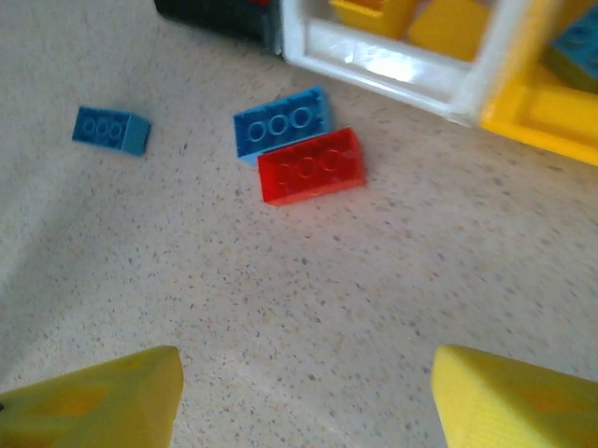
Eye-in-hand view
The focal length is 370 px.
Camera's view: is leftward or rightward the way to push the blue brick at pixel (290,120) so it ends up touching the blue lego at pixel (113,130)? leftward
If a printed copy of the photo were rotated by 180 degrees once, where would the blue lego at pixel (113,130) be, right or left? right
